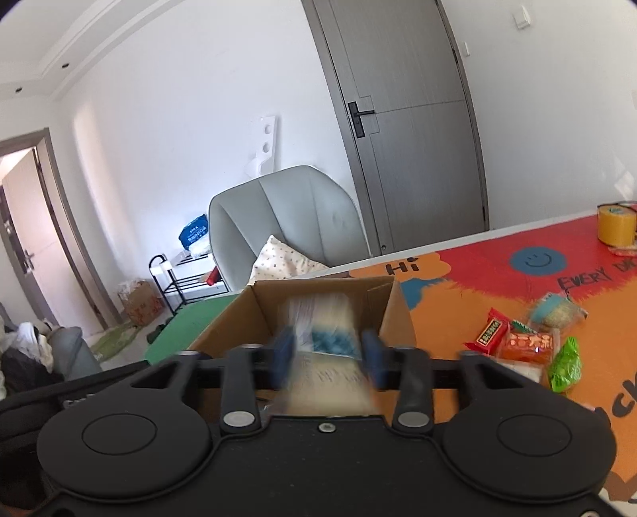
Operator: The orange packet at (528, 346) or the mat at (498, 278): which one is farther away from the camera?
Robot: mat
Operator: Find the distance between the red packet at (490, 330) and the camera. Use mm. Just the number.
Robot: 253
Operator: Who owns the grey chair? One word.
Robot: Unknown
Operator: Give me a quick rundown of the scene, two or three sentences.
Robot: A black gripper is in the foreground, in front of an open cardboard box on a table with a colorful cartoon-style cover. Small snack packets and a roll of yellow tape sit on the right side of the table. Behind it are a grey chair with a cushion, a small black rack, white walls and grey doors.
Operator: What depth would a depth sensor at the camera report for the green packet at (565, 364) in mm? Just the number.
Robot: 169
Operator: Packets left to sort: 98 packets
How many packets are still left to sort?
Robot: There are 98 packets left to sort.
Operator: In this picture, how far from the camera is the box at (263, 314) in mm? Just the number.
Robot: 309
